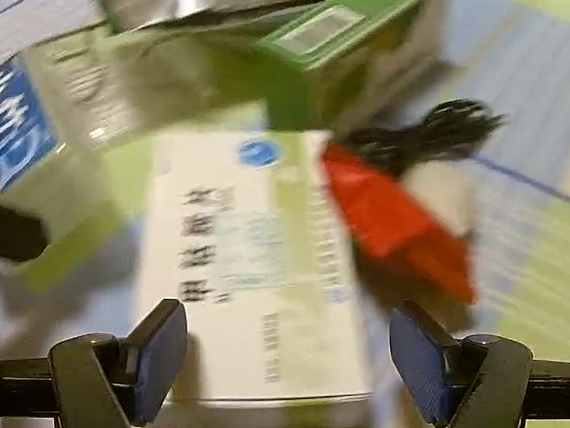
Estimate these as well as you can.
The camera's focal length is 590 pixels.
> What depth would a depth sensor at the camera report for the red packet at <390, 226>, in centimeters? Roughly is fine. Answer in JSON.
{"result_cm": 19}
> Measure longest side of the red packet at <390, 226>. [centimeters] Roughly is fine. Answer in JSON.
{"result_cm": 7}
